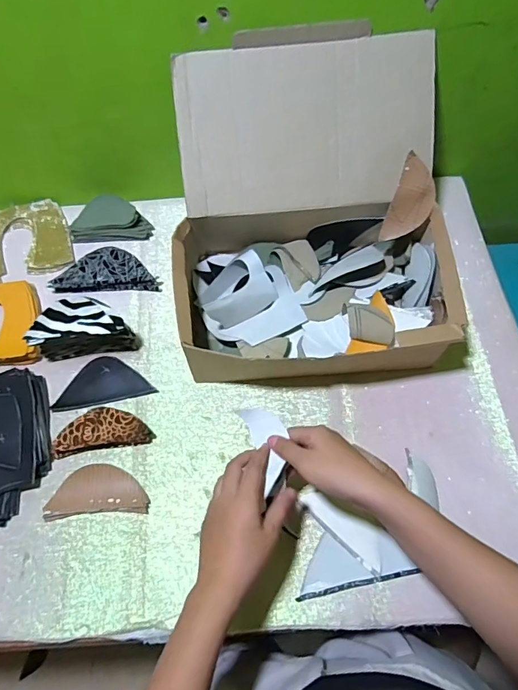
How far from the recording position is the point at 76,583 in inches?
19.53

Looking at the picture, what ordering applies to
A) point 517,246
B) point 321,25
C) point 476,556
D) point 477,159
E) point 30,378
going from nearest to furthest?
1. point 476,556
2. point 321,25
3. point 30,378
4. point 477,159
5. point 517,246

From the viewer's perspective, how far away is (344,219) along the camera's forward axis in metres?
0.611

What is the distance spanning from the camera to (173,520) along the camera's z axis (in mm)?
524

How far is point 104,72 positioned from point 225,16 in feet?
0.581

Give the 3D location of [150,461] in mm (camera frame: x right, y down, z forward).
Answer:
(-133, 141, 551)

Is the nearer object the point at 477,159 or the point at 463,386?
the point at 463,386

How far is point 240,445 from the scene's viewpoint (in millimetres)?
555

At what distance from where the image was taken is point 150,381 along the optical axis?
596 mm

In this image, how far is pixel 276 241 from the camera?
0.640 metres

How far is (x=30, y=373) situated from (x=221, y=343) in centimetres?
25.3

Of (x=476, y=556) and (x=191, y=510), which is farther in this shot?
(x=191, y=510)

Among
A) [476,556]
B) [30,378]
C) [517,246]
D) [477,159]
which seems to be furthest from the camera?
[517,246]

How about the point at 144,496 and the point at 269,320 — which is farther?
the point at 269,320

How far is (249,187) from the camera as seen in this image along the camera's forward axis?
570 mm

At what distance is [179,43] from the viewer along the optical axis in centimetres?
51.6

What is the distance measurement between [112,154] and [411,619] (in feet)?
2.310

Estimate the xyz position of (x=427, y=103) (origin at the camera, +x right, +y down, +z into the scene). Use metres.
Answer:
(0.203, -0.291, 0.540)

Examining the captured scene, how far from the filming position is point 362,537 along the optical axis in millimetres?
505

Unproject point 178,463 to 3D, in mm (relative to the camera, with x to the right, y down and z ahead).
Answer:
(-99, 144, 552)

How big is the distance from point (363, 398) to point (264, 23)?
0.454 meters

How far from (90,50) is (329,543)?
25.51 inches

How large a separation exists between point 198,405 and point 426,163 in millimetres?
418
